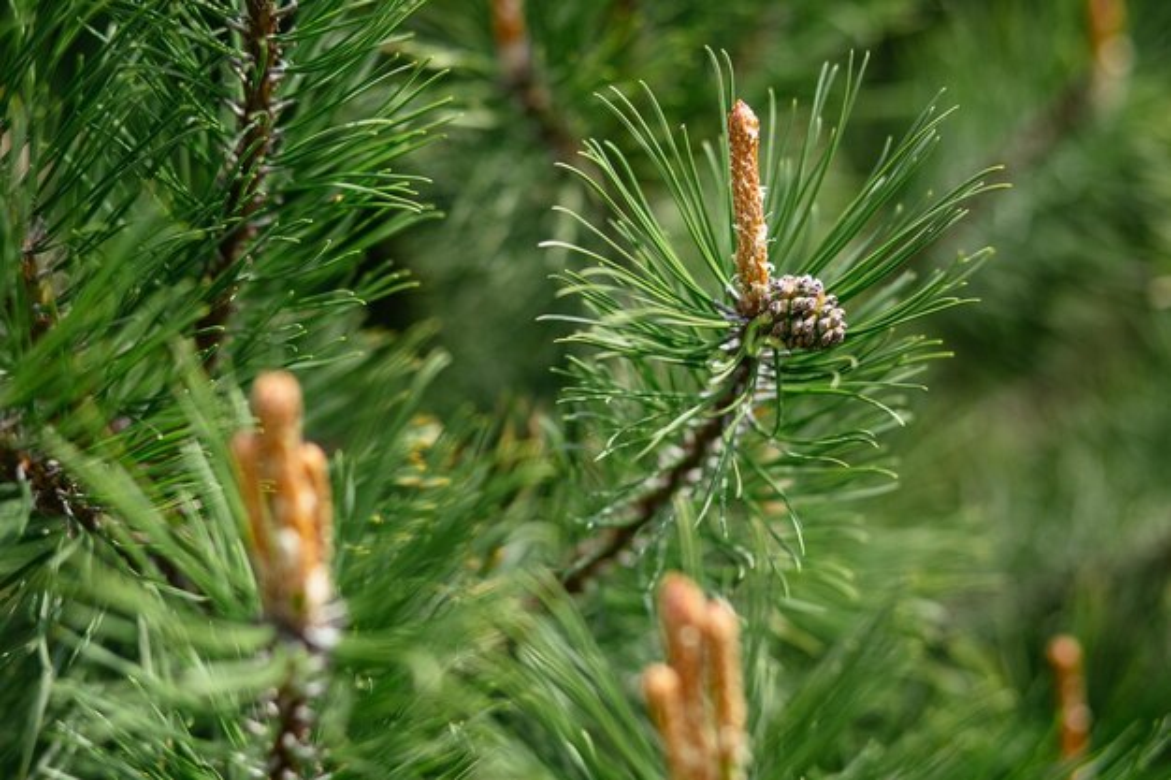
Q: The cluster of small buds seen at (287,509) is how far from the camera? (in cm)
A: roughly 36.0 centimetres
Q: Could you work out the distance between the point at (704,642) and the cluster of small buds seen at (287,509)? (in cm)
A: roughly 7.9 centimetres
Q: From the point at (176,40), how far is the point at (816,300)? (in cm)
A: roughly 15.5 centimetres
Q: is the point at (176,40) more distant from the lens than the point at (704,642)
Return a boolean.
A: true
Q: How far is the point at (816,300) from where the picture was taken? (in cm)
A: roughly 43.0 centimetres
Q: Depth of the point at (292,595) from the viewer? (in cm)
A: roughly 37.4 centimetres
